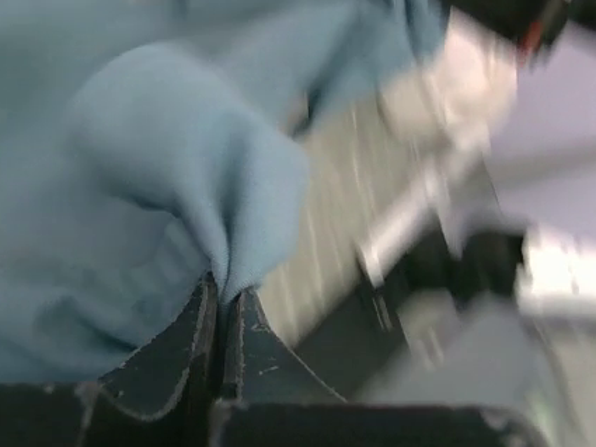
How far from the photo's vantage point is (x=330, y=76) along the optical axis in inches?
16.49

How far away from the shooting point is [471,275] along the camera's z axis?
1.984 feet

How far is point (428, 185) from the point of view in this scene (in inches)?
28.92

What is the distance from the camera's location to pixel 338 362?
23.09 inches

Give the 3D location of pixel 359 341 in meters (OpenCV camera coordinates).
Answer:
(0.068, 0.131, 0.616)

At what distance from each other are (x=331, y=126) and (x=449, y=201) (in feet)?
0.727

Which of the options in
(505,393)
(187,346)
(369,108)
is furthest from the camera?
(505,393)

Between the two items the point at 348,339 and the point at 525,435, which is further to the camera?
the point at 348,339

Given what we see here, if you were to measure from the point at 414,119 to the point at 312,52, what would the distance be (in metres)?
0.310

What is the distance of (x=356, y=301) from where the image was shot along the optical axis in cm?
62.1

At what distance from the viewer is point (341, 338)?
596mm

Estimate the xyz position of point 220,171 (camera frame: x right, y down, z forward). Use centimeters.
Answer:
(-2.3, -1.5, 16.0)

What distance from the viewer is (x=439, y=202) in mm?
735

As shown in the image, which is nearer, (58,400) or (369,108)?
(58,400)

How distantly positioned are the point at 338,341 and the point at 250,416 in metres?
0.571

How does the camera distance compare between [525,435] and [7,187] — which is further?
[7,187]

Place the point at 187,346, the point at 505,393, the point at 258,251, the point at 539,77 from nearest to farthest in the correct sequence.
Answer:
the point at 187,346, the point at 258,251, the point at 539,77, the point at 505,393

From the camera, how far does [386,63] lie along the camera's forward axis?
1.376 ft

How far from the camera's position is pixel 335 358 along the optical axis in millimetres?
584

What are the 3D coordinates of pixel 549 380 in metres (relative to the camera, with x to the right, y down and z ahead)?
(0.419, 0.263, 0.949)

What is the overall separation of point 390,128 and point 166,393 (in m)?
0.664

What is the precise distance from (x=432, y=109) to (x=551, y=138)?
0.260m

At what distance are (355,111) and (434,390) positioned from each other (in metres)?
0.363
